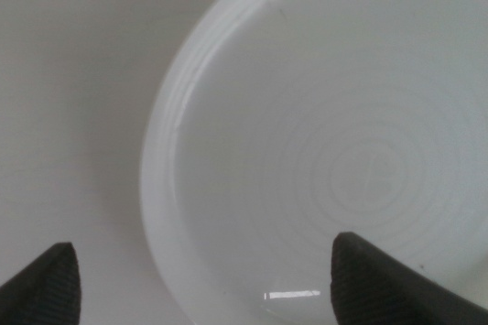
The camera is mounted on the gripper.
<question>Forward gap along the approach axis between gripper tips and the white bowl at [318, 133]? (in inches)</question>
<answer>Still 2.4 inches.</answer>
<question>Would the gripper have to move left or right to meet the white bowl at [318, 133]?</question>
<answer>Pretty sure it's right.</answer>
